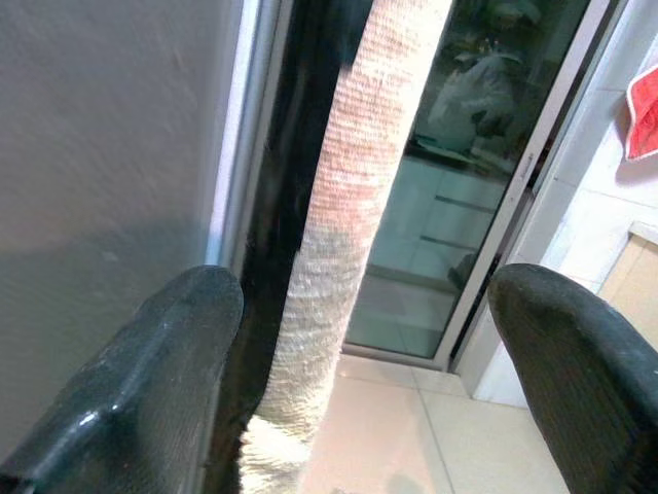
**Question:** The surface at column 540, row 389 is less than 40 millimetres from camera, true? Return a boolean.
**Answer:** false

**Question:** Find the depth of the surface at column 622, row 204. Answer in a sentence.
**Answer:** From the viewpoint of this photo, the surface at column 622, row 204 is 1134 millimetres away.

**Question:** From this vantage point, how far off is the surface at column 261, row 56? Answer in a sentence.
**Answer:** The camera's distance to the surface at column 261, row 56 comes out to 90 millimetres.

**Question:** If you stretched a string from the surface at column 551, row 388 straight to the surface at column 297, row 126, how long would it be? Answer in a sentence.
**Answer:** Measured point to point, the surface at column 551, row 388 and the surface at column 297, row 126 are 74 millimetres apart.

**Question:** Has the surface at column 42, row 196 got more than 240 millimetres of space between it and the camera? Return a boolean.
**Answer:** false

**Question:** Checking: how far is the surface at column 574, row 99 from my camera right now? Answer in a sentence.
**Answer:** From the lens, the surface at column 574, row 99 is about 1147 millimetres away.

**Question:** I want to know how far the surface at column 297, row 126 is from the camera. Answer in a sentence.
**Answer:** Seen from the camera, the surface at column 297, row 126 lies at a depth of 96 millimetres.

